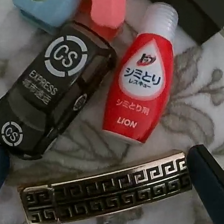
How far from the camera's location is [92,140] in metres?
0.113

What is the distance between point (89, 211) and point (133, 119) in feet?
0.146

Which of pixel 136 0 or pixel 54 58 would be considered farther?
pixel 136 0

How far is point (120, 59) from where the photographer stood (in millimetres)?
119

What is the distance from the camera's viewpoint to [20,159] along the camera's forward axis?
0.357ft

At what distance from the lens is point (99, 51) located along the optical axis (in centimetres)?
9.6

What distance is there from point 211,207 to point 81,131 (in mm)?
70

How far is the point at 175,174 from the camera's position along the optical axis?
0.344 ft

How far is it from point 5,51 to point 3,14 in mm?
24

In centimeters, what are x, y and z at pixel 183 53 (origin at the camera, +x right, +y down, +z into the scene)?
(4.0, -3.1, 12.3)

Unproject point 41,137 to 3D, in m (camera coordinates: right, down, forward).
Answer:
(-0.030, 0.011, 0.096)

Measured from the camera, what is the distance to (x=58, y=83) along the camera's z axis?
0.294 feet

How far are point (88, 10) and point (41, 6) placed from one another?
0.024 m

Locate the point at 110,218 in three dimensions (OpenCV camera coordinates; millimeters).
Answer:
(0, 54, 110)

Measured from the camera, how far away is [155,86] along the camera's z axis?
0.100 meters

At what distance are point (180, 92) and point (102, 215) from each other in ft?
0.238

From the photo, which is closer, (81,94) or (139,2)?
(81,94)

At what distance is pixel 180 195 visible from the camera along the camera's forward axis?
0.373 ft

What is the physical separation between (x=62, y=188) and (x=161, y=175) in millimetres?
45

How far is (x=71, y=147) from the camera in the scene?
0.367 feet
